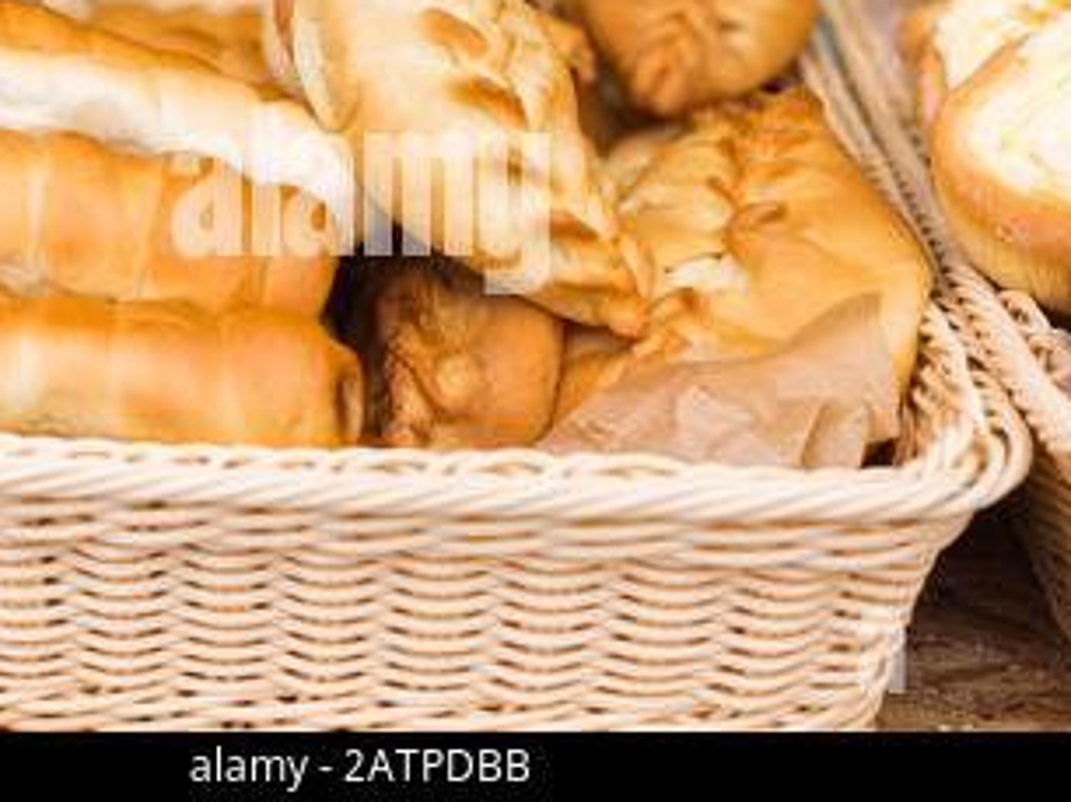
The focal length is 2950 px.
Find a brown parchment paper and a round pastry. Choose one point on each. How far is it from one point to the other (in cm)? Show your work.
Brown parchment paper: at (754, 401), depth ≈ 82.9 cm
Round pastry: at (754, 239), depth ≈ 89.7 cm
Gap across the image ≈ 4.6 cm
Depth gap = 89.7 - 82.9 = 6.8 cm
Straight-line distance = sqrt(gap across the image^2 + depth gap^2) = sqrt(4.6^2 + 6.8^2) = 8.2 cm
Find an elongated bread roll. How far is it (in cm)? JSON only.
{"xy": [71, 362], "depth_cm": 80.4}
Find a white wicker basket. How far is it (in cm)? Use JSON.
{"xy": [358, 572], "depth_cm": 79.8}
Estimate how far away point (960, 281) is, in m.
0.899
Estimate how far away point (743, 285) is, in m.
0.883
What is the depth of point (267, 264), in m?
0.843
